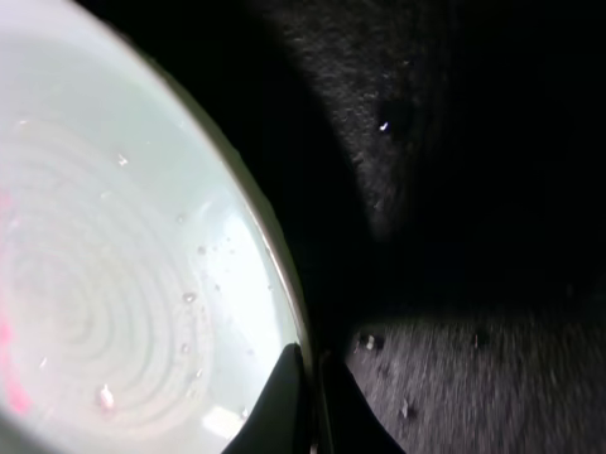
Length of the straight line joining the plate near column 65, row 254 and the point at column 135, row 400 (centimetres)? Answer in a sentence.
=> Measured point to point, the plate near column 65, row 254 and the point at column 135, row 400 are 5.6 centimetres apart.
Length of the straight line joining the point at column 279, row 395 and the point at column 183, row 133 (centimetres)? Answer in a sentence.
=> Measured point to point, the point at column 279, row 395 and the point at column 183, row 133 are 6.7 centimetres apart.
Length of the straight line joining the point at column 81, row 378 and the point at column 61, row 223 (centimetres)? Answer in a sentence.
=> Measured point to point, the point at column 81, row 378 and the point at column 61, row 223 are 6.0 centimetres apart.
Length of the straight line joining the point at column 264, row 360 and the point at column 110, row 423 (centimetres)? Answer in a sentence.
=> Measured point to point, the point at column 264, row 360 and the point at column 110, row 423 are 7.6 centimetres apart.
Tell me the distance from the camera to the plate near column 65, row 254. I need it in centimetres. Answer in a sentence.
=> In camera coordinates, the plate near column 65, row 254 has a depth of 12.8 centimetres.
